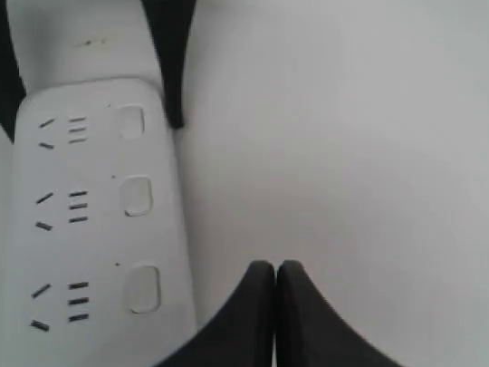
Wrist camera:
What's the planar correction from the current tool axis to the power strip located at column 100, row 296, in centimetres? 6.7 centimeters left, 2.6 centimeters down
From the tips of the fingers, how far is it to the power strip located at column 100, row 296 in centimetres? ~8.8 centimeters
